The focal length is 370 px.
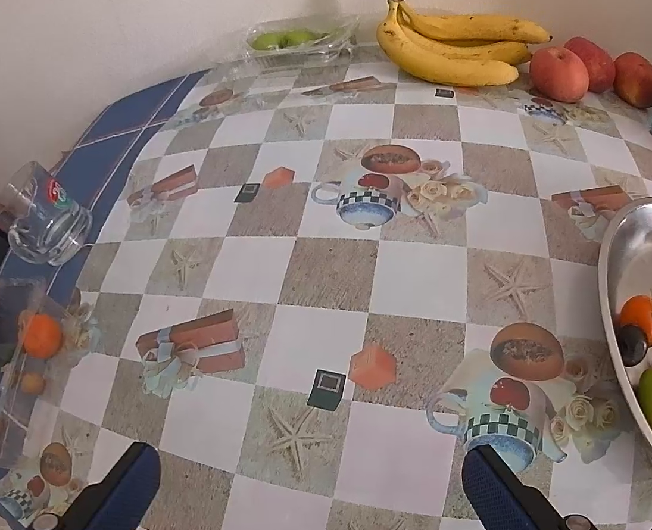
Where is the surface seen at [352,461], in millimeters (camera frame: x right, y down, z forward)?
(17, 115, 192)

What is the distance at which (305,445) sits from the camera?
203 mm

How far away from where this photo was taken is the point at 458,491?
0.558ft

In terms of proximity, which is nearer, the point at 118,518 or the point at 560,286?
the point at 118,518

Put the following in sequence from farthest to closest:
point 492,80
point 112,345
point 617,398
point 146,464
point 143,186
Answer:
point 143,186, point 492,80, point 112,345, point 617,398, point 146,464

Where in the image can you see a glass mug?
(43, 214)

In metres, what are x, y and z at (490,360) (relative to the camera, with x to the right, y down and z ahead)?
(0.105, 0.056, 0.210)

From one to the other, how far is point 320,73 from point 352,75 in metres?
0.047

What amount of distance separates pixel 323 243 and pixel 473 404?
0.161 m

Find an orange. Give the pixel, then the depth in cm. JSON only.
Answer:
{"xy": [41, 336], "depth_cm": 27.1}

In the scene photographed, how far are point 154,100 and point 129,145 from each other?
0.127m

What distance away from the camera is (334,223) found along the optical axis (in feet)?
0.970

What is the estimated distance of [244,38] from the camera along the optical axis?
0.482m

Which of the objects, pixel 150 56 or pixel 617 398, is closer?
pixel 617 398

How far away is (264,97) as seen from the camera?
0.435 metres

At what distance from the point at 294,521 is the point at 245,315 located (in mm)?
149

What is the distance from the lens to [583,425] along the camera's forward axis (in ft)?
0.563

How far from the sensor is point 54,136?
0.702m

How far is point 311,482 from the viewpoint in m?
0.190
